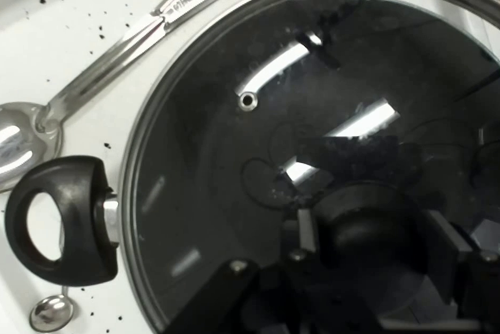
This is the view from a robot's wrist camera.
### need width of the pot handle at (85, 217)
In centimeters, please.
5.9 centimeters

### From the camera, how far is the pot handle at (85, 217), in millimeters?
233 millimeters

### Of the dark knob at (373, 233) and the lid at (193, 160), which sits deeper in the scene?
The lid

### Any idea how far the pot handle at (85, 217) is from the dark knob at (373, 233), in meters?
0.174 meters

